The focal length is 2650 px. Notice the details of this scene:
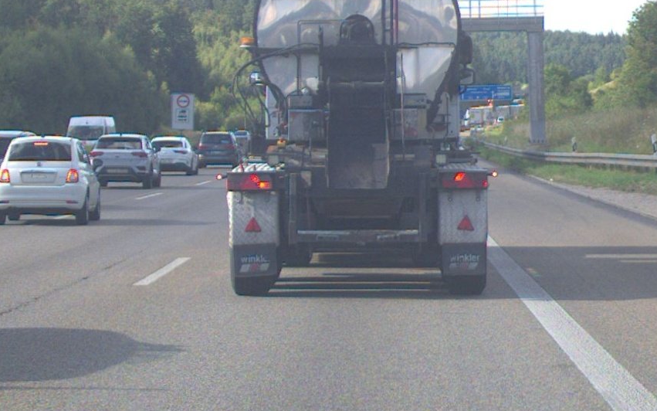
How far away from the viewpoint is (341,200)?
24.4 metres

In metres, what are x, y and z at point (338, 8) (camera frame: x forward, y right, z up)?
(24.94, 0.10, 1.85)

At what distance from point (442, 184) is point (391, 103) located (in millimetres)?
1121

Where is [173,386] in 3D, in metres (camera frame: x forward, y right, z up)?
(16.01, -0.93, -1.09)

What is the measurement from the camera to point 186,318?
71.7 ft

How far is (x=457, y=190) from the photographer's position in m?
28.2

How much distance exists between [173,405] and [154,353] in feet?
11.2

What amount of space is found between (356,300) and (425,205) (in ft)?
3.94

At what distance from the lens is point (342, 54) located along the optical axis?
2495 cm

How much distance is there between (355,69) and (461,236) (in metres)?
1.96

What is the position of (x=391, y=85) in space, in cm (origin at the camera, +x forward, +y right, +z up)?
(2473, 59, 111)

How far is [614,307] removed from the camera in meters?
23.2

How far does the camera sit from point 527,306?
23.3 meters

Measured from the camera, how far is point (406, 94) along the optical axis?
24.8 meters

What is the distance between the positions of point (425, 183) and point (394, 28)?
1550 millimetres

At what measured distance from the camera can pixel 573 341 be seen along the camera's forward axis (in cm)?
1928

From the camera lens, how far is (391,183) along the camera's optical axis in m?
24.2
